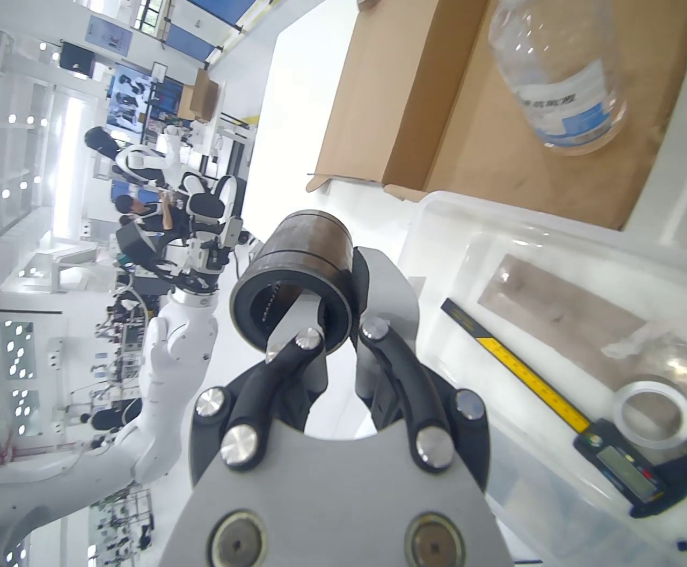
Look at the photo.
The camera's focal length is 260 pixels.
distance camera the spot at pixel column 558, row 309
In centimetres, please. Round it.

Roughly 22 centimetres.

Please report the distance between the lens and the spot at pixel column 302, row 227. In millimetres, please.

Roughly 134 millimetres.

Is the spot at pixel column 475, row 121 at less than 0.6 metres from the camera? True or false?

True.

